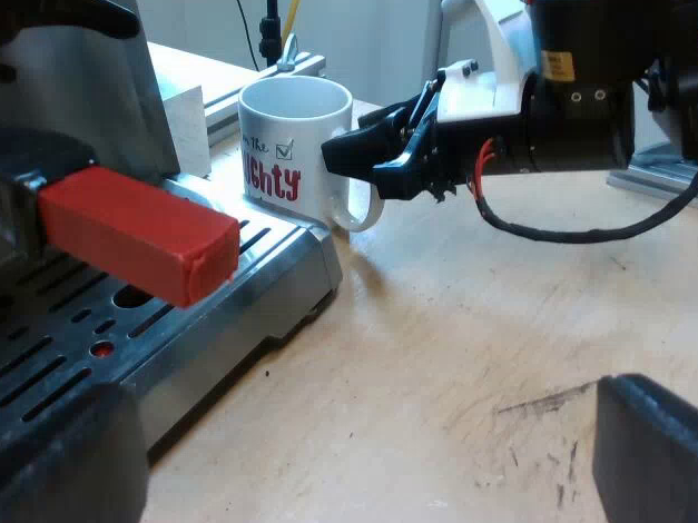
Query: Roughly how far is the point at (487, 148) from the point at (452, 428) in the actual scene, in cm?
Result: 15.8 centimetres
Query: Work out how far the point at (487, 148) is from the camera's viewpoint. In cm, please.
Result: 38.6 centimetres
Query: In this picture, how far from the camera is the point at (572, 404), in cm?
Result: 37.3 centimetres
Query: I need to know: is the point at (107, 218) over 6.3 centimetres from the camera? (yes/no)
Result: yes
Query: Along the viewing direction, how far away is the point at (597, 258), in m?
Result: 0.491 metres
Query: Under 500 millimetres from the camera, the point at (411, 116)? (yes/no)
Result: yes
